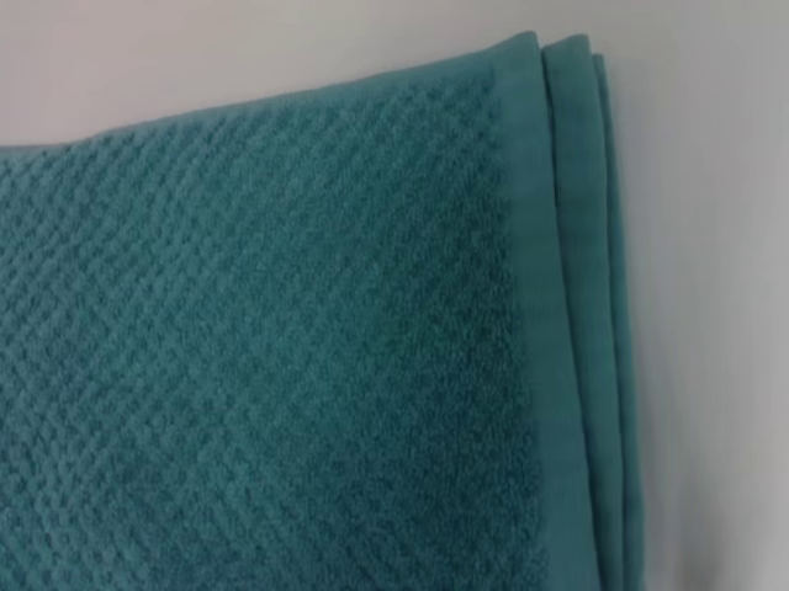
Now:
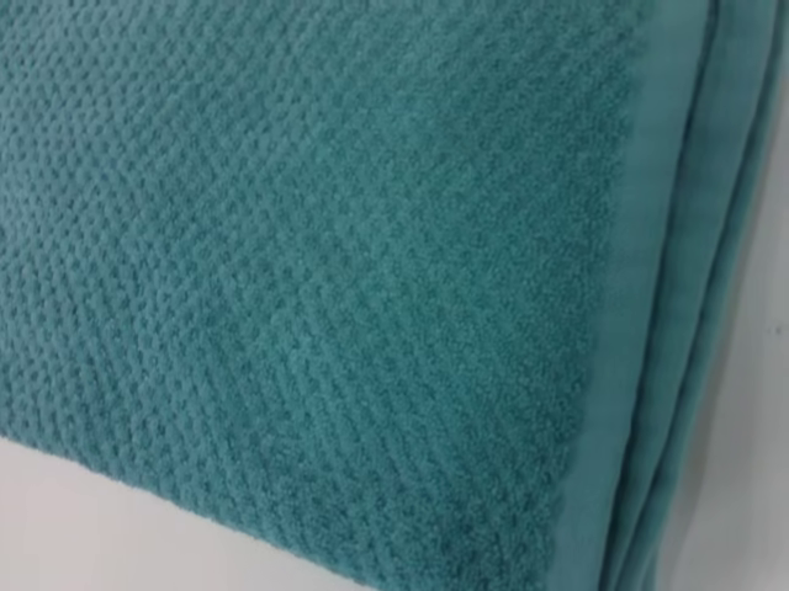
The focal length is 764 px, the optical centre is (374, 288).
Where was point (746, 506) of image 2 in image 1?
out of view
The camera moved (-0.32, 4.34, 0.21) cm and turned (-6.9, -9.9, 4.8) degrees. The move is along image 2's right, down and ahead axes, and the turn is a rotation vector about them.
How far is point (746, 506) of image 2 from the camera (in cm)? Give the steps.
In image 1: out of view, so can't triangulate
Depth ≈ 20.5 cm
